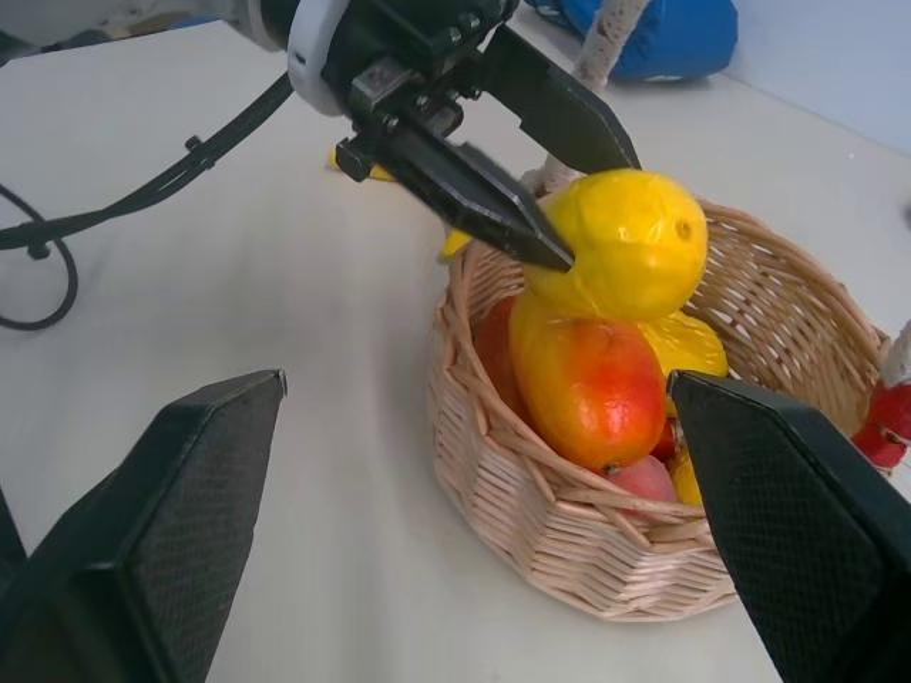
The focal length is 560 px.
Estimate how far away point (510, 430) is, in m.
0.204
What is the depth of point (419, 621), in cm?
24.5
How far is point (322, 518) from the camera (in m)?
0.273
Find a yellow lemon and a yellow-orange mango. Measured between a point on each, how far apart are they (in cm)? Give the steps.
Yellow lemon: pixel (634, 242), depth ≈ 17.1 cm
Yellow-orange mango: pixel (592, 392), depth ≈ 21.3 cm
Offset in the image plane ≈ 5.0 cm
Depth offset = 21.3 − 17.1 = 4.2 cm
Distance = √(offset in the image plane² + depth offset²) = √(5.0² + 4.2²) = 6.5 cm
